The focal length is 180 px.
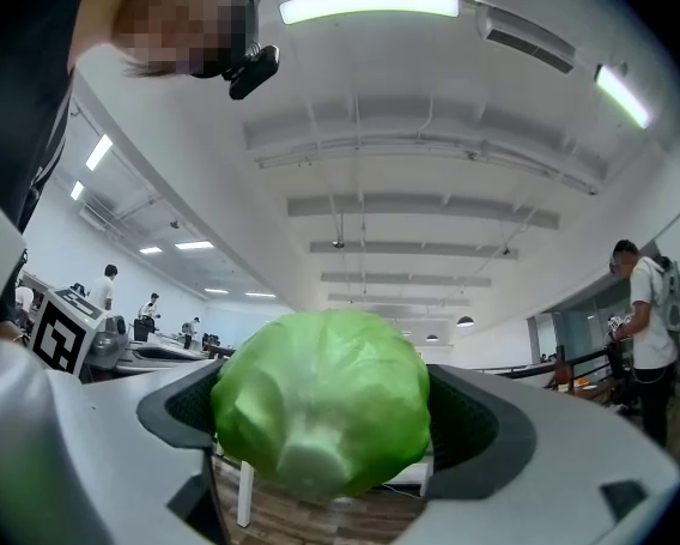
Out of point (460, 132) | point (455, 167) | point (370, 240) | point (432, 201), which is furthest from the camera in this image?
point (370, 240)

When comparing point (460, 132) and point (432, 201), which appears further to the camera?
point (432, 201)

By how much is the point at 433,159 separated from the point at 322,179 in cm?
163.1

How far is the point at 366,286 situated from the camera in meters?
6.173

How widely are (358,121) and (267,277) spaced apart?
2.536m

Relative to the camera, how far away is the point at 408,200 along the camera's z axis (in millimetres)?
2921

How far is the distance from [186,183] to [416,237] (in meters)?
4.105

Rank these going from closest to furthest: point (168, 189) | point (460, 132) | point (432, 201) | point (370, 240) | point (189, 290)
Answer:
point (168, 189) < point (460, 132) < point (432, 201) < point (370, 240) < point (189, 290)

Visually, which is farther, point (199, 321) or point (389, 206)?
point (199, 321)

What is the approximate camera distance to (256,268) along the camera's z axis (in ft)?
8.410

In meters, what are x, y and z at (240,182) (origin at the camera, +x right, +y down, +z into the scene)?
(-1.236, -1.143, 1.969)

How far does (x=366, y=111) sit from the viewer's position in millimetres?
1678

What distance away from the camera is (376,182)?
8.755 ft

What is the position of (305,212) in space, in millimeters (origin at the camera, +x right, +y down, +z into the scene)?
(-611, -1092, 3184)

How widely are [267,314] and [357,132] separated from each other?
6.110 m

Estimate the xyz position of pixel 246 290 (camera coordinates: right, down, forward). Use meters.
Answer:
(-3.606, 0.677, 6.431)

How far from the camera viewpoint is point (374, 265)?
5110 millimetres

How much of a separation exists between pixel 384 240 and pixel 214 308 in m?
6.822

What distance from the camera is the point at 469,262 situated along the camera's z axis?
4432 mm

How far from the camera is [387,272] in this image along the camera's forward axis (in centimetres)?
544.2

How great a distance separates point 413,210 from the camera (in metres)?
2.915

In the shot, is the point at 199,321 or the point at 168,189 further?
the point at 199,321

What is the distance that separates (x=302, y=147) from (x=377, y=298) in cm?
562.0
